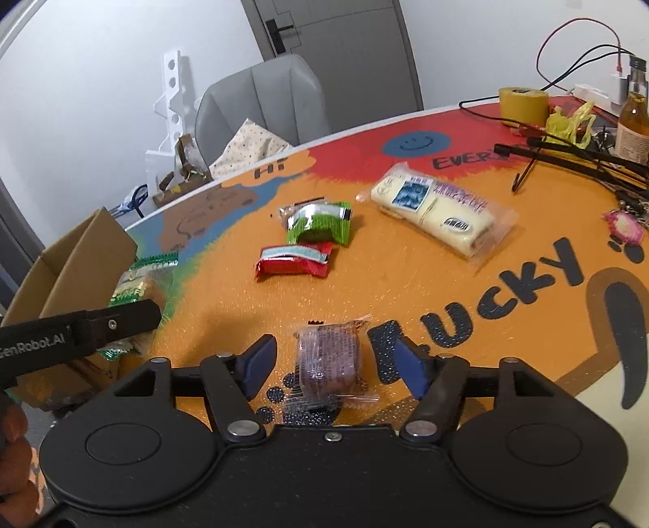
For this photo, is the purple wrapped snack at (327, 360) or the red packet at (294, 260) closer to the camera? purple wrapped snack
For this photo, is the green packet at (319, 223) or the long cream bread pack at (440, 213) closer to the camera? long cream bread pack
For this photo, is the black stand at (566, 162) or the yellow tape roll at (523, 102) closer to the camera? black stand
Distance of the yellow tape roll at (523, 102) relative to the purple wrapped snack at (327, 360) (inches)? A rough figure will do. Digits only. 17
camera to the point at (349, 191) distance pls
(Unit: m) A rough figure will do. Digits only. 0.33
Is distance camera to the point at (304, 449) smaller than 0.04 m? No
